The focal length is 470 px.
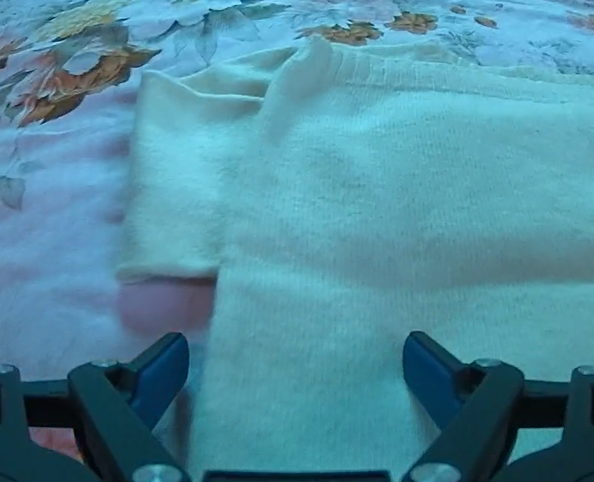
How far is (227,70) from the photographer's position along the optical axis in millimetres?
287

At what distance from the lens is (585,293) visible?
0.171 metres

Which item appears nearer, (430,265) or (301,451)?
(301,451)

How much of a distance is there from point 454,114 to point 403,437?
0.596 ft

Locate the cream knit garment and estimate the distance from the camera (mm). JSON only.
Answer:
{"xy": [468, 218], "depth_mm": 203}

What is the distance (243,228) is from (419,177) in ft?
0.285

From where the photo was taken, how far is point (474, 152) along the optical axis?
230mm

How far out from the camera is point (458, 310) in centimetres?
17.1

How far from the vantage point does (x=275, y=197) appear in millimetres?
212

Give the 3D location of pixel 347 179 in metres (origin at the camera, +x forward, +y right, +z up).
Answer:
(0.218, 0.023, 0.029)

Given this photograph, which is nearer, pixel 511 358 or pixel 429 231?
pixel 511 358

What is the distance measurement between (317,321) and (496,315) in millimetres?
69

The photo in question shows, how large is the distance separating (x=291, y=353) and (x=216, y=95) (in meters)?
0.166

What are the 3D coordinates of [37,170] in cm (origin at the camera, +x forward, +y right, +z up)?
(25.1, -15.6, 4.1)

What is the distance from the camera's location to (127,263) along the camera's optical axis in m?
0.187

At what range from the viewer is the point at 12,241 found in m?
0.214

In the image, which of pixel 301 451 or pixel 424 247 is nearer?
pixel 301 451

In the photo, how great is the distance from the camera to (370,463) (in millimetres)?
134
